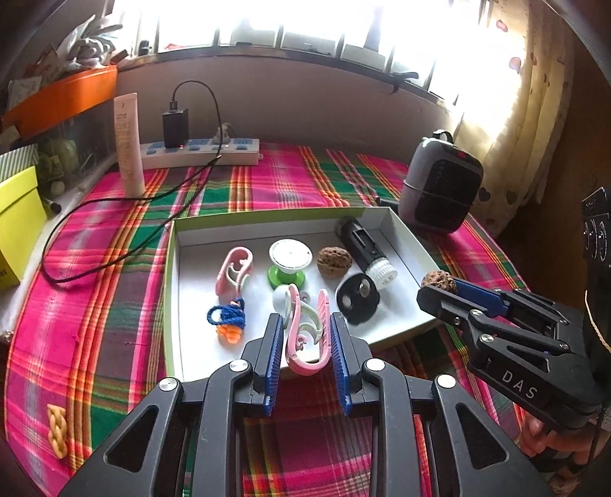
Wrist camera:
(1) How far back from the lens is the spot at pixel 260,279?
Options: 206 millimetres | 301 millimetres | 141 millimetres | 440 millimetres
Solution: 206 millimetres
(2) What distance is there between the spot at pixel 142,191 and the spot at pixel 260,279?
Options: 426 millimetres | 1465 millimetres | 229 millimetres | 790 millimetres
Solution: 229 millimetres
(3) How far does the spot at pixel 326,285 lie from the point of view of this shot?
Options: 66 millimetres | 215 millimetres | 36 millimetres | 119 millimetres
Solution: 215 millimetres
